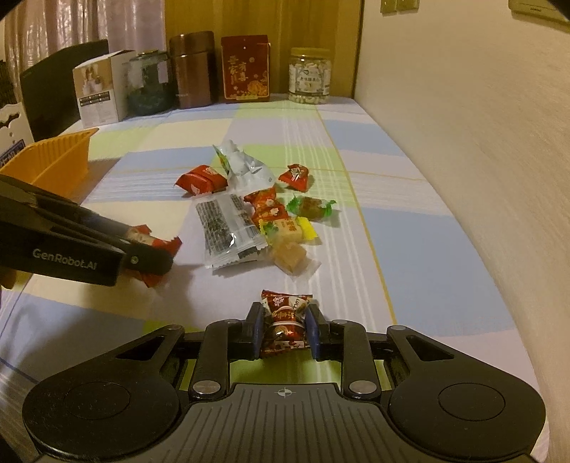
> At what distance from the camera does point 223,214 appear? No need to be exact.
9 in or so.
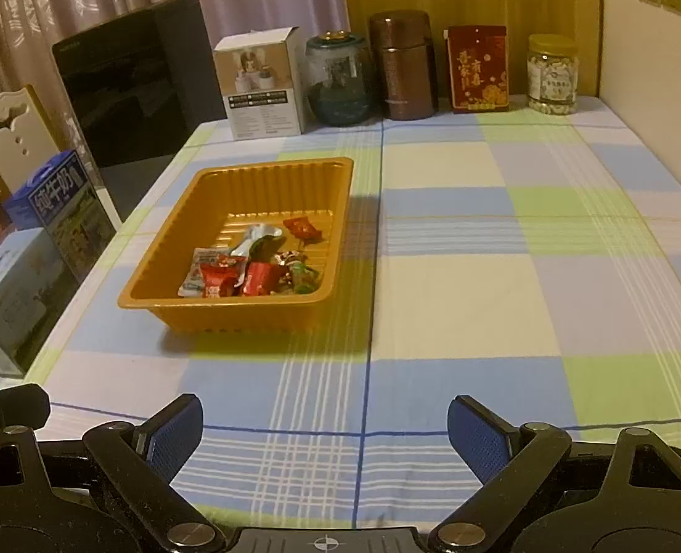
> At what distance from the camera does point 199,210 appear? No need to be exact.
23 in or so.
